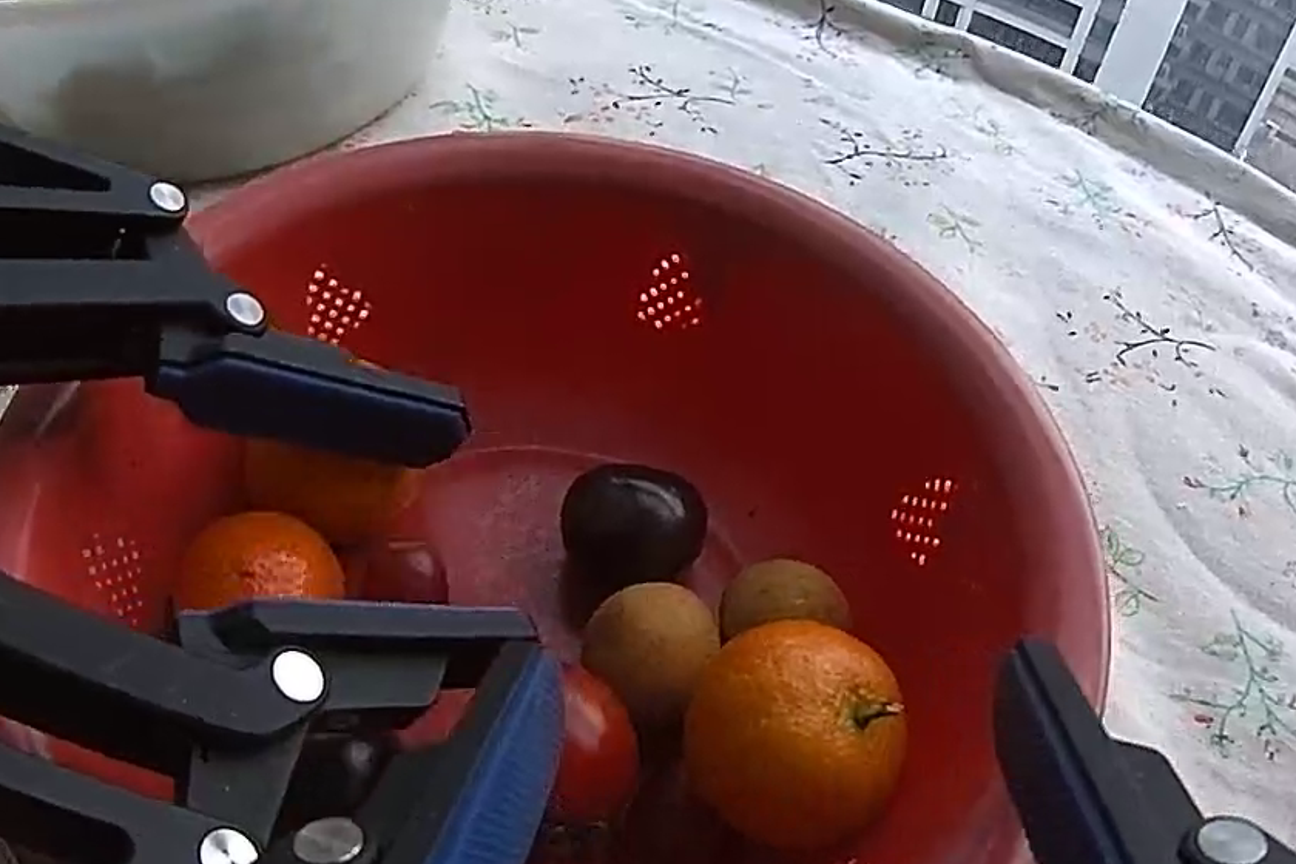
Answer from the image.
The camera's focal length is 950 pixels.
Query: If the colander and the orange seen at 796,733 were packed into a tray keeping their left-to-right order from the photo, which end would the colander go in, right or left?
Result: Right.
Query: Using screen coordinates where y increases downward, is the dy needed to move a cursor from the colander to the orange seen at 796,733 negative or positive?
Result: Positive.
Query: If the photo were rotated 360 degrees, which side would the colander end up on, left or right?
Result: Right.
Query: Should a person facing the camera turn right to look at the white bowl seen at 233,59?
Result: Yes.
